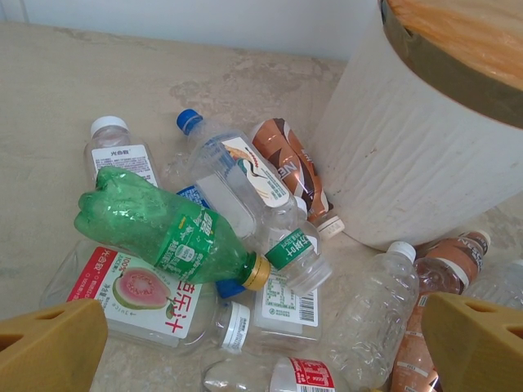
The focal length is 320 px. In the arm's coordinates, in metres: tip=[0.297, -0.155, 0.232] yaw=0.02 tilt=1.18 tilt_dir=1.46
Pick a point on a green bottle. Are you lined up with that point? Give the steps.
Green bottle: pixel (178, 236)
Spot straight below the gripper: below the image
Offset right in the image ≈ -0.026 m
Offset up in the image ≈ 0.094 m
Image right, in the arm's axes = (cos(yaw), sin(yaw)) = (cos(0.02), sin(0.02)) = (1.000, 0.020)
Image up, in the arm's axes = (-sin(yaw), cos(yaw)) = (-0.020, 1.000)
Move = offset right × image right + offset up × image up = -0.026 × (1.000, 0.020) + 0.094 × (-0.020, 1.000) = (-0.028, 0.093) m
Goal = tip + move = (0.297, -0.155) + (-0.028, 0.093) = (0.269, -0.062) m
Distance to move = √((-0.028)² + 0.093²) = 0.097 m
Lined up (within 0.02 m)? 0.097 ≥ 0.02, so no
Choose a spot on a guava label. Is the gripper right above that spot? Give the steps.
Guava label: pixel (139, 296)
Spot straight below the gripper: below the image
Offset right in the image ≈ -0.046 m
Offset up in the image ≈ 0.063 m
Image right, in the arm's axes = (cos(yaw), sin(yaw)) = (cos(0.02), sin(0.02)) = (1.000, 0.020)
Image up, in the arm's axes = (-sin(yaw), cos(yaw)) = (-0.020, 1.000)
Move = offset right × image right + offset up × image up = -0.046 × (1.000, 0.020) + 0.063 × (-0.020, 1.000) = (-0.047, 0.062) m
Goal = tip + move = (0.297, -0.155) + (-0.047, 0.062) = (0.250, -0.093) m
Distance to move = √((-0.047)² + 0.062²) = 0.078 m
Lined up (within 0.02 m)? 0.078 ≥ 0.02, so no
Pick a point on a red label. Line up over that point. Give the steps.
Red label: pixel (86, 287)
Spot straight below the gripper: below the image
Offset right in the image ≈ -0.086 m
Offset up in the image ≈ 0.065 m
Image right, in the arm's axes = (cos(yaw), sin(yaw)) = (cos(0.02), sin(0.02)) = (1.000, 0.020)
Image up, in the arm's axes = (-sin(yaw), cos(yaw)) = (-0.020, 1.000)
Move = offset right × image right + offset up × image up = -0.086 × (1.000, 0.020) + 0.065 × (-0.020, 1.000) = (-0.087, 0.063) m
Goal = tip + move = (0.297, -0.155) + (-0.087, 0.063) = (0.210, -0.092) m
Distance to move = √((-0.087)² + 0.063²) = 0.107 m
Already lined up (within 0.02 m)? 0.107 ≥ 0.02, so no
